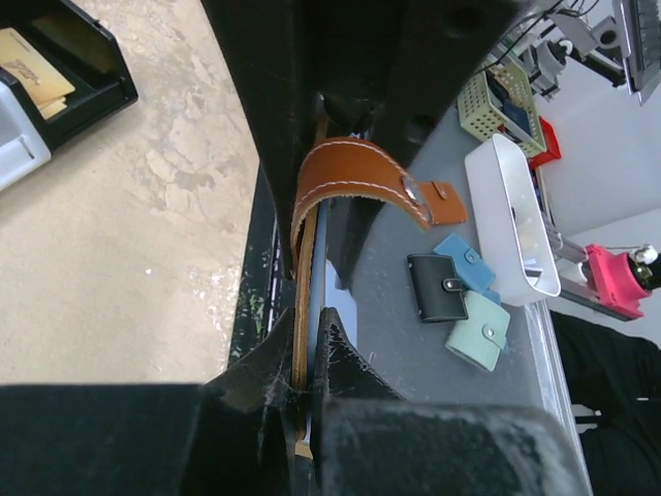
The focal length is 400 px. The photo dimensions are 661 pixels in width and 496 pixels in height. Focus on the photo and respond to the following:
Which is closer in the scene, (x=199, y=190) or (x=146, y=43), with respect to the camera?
(x=199, y=190)

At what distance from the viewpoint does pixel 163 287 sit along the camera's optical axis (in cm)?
40.8

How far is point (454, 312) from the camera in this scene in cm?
59.3

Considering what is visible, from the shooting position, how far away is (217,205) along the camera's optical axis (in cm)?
48.3

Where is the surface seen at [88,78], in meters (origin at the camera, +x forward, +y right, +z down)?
(0.443, -0.276, -0.193)

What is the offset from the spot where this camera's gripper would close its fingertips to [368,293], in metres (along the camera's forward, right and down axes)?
(0.403, 0.053, 0.033)

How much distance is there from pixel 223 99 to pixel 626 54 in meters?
0.575

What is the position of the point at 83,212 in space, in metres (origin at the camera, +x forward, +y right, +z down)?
(0.393, -0.249, -0.039)

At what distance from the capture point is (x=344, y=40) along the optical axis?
0.099m

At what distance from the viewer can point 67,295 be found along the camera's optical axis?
0.358 m

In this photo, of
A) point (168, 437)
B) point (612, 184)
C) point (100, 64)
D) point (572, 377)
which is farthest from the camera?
point (612, 184)

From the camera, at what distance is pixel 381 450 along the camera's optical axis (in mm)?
30

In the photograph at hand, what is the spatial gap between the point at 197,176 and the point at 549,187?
301.6 cm

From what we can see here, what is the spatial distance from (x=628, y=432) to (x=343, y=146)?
3.761 feet

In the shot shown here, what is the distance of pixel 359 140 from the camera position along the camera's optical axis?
0.113 metres

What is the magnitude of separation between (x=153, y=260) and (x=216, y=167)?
0.151 m

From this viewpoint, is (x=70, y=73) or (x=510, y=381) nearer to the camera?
(x=70, y=73)

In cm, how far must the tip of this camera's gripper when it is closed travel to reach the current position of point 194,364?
29.4

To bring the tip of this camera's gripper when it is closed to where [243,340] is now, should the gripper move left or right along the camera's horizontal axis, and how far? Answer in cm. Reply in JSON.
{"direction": "left", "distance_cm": 9.2}

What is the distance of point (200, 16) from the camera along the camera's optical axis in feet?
1.958

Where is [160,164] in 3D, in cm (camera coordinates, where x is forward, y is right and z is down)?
(46.1, -20.2, -10.0)

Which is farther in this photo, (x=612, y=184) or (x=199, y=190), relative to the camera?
(x=612, y=184)

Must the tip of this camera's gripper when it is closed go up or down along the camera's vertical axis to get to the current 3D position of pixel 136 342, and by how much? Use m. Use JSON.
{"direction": "down", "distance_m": 0.061}

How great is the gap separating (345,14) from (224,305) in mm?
384

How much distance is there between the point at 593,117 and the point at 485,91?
8.116ft

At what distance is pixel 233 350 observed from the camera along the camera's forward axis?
425 mm

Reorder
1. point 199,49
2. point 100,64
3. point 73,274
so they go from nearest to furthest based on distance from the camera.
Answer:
point 73,274, point 100,64, point 199,49
